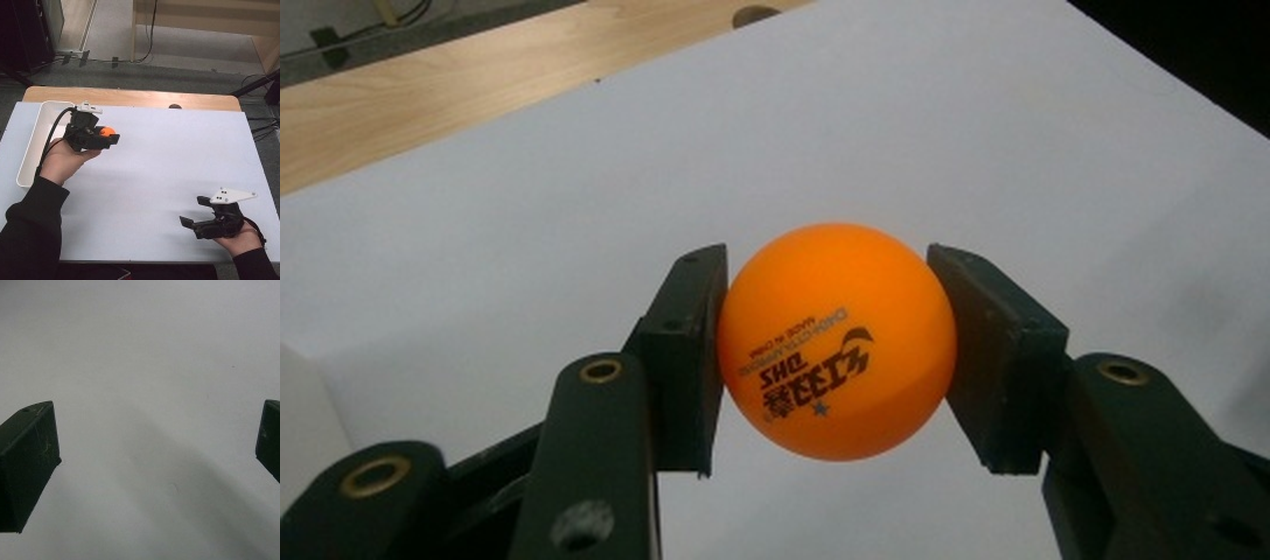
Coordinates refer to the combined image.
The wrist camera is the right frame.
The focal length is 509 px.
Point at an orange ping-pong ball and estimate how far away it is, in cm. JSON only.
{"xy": [837, 341], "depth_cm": 7.9}
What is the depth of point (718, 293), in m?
0.095
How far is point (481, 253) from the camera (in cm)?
24.9
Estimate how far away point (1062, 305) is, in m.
0.286
